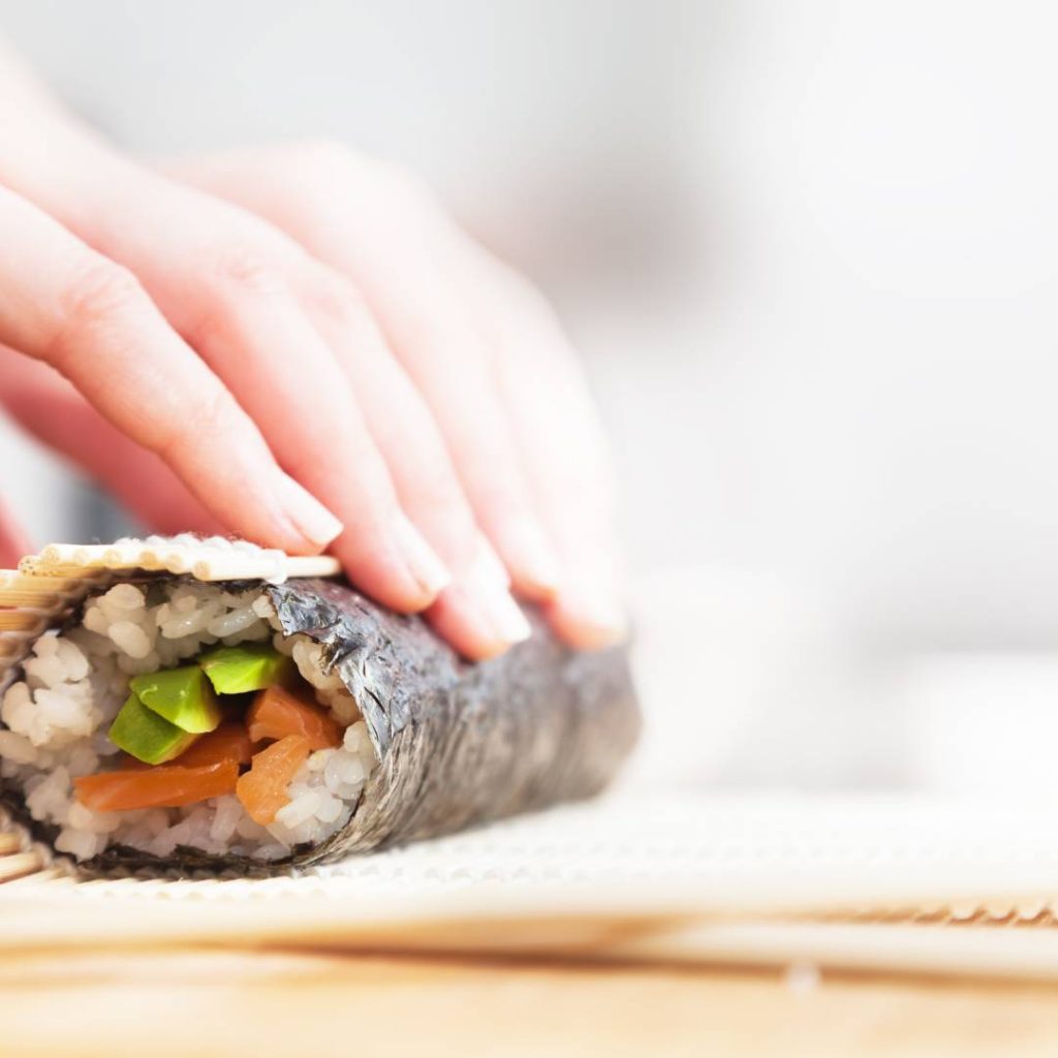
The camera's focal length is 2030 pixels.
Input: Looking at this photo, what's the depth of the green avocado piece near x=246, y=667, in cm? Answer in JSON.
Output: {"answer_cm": 26.2}
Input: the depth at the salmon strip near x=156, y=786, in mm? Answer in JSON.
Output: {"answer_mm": 267}
